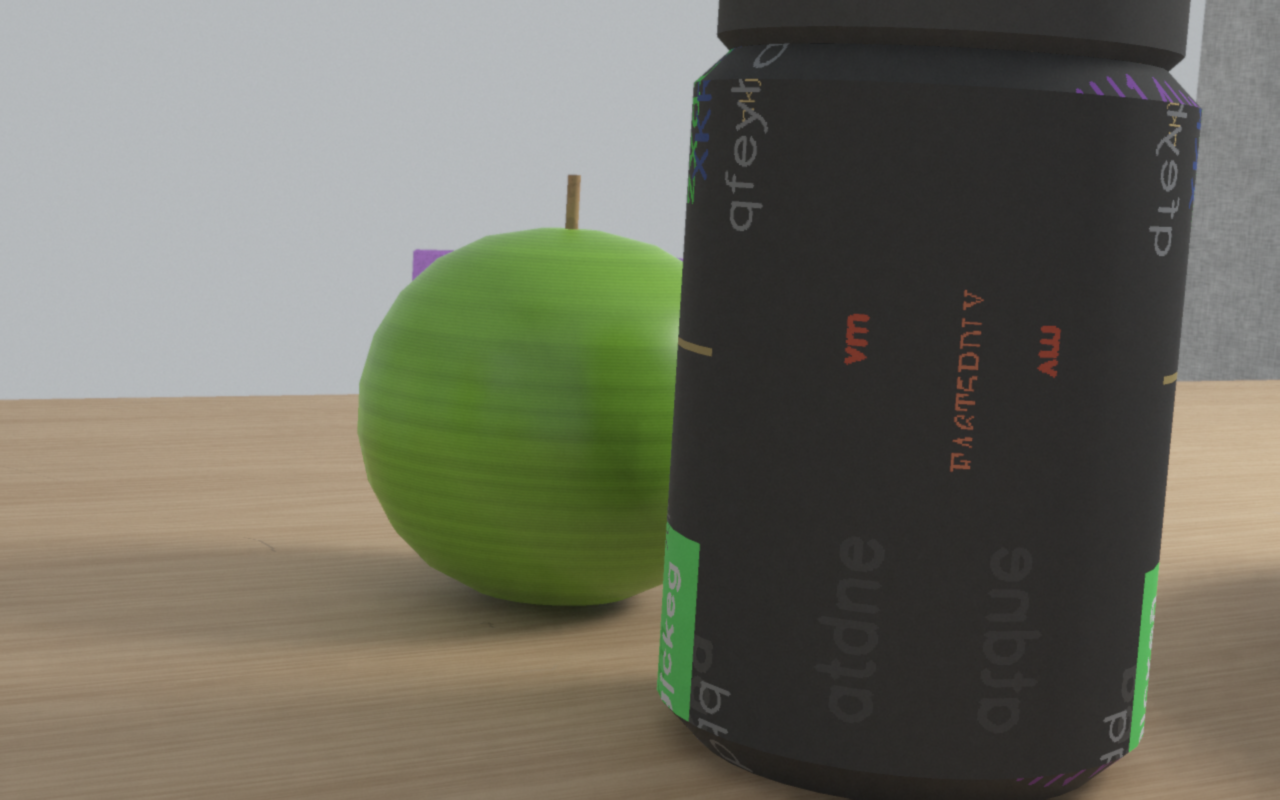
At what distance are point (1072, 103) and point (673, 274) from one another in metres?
0.113

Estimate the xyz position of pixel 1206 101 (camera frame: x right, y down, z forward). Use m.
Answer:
(0.667, -0.352, 2.177)

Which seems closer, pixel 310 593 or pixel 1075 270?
pixel 1075 270

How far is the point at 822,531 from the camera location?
0.241m

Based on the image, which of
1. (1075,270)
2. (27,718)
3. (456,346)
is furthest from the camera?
(456,346)

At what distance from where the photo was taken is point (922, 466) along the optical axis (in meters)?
0.236

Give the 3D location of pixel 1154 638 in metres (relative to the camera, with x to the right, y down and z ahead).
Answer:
(0.097, 0.045, 0.350)

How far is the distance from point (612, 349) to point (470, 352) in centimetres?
2.4

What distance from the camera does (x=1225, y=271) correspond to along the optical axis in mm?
2157

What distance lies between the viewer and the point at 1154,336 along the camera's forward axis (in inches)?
9.68

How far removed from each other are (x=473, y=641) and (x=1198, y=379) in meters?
2.000

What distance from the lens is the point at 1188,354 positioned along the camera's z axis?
220.7 cm

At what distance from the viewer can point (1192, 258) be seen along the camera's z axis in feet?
7.215

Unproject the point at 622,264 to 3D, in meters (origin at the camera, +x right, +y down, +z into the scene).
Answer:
(-0.003, -0.024, 0.329)

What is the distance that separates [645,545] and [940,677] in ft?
0.310

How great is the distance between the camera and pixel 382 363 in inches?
13.07

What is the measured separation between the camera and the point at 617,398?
315 mm

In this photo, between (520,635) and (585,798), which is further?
(520,635)

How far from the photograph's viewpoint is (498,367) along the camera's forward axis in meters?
0.315

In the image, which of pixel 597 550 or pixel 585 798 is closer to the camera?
pixel 585 798

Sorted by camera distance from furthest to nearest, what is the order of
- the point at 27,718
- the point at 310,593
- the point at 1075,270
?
1. the point at 310,593
2. the point at 27,718
3. the point at 1075,270

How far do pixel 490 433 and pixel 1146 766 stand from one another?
0.119m

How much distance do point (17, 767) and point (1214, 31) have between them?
2.121 metres
